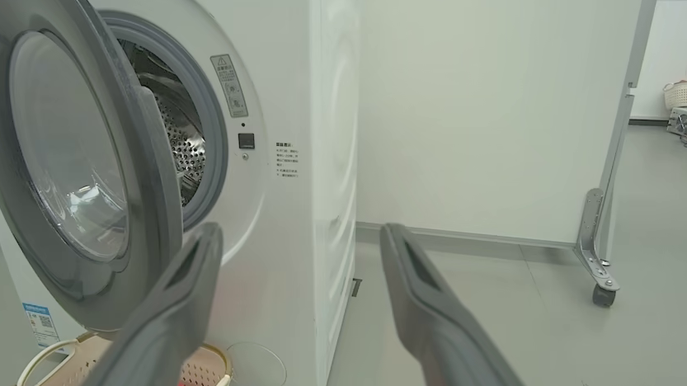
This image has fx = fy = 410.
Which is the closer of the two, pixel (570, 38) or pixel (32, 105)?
Pixel (32, 105)
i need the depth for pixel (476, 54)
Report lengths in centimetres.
Roughly 103.8 centimeters
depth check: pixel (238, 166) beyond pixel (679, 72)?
No
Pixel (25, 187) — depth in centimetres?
Roughly 57.4 centimeters
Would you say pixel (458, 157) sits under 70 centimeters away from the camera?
No
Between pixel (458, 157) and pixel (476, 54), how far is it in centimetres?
Roughly 25.0 centimeters
